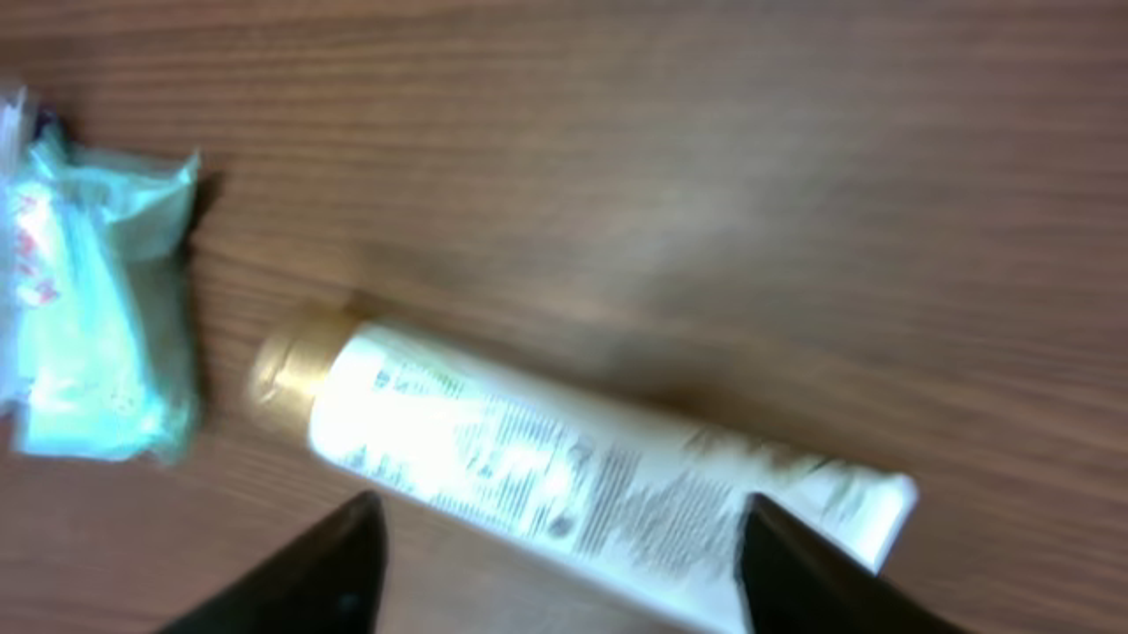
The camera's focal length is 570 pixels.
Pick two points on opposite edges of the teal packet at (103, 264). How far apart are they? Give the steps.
True span ~ 13.2 cm
Edge pixels: (103, 152), (103, 458)
Span in pixels = 458 - 152 = 306 px
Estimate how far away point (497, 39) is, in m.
0.211
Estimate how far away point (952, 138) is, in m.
0.183
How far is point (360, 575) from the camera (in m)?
0.083
